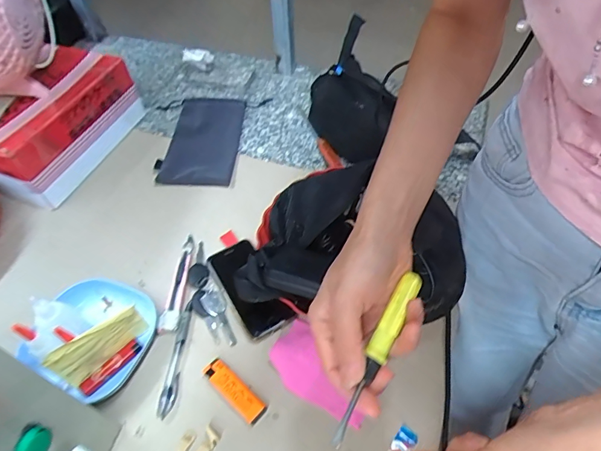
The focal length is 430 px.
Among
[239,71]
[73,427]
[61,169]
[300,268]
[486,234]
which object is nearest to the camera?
[73,427]

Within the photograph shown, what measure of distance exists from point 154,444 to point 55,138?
0.47 metres

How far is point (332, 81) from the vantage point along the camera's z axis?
2.374ft

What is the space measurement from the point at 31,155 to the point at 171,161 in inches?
7.98

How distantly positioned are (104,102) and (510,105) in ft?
1.98

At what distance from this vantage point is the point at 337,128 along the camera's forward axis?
0.69 meters

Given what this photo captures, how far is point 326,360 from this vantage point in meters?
0.31

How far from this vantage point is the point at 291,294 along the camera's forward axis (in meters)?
0.48

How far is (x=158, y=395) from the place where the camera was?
47.0 centimetres

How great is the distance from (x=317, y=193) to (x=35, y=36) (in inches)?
18.46

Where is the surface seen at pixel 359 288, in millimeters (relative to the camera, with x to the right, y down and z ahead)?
(41, 44, 301)

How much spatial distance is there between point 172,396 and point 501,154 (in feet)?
1.39

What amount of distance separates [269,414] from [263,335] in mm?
88

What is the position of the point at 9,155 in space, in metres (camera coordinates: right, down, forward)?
(-0.422, -0.102, 0.621)

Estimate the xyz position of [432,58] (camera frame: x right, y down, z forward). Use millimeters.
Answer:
(111, -141, 360)

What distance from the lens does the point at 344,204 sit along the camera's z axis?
544mm

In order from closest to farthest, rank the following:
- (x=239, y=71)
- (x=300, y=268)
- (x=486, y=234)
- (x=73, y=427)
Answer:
1. (x=73, y=427)
2. (x=486, y=234)
3. (x=300, y=268)
4. (x=239, y=71)

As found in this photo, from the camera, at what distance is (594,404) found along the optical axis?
260 mm

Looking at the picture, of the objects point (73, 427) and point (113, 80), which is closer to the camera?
point (73, 427)

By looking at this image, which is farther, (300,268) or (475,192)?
(300,268)

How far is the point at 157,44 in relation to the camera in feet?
3.16

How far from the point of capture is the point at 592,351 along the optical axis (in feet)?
1.32

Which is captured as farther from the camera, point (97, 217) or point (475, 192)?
point (97, 217)
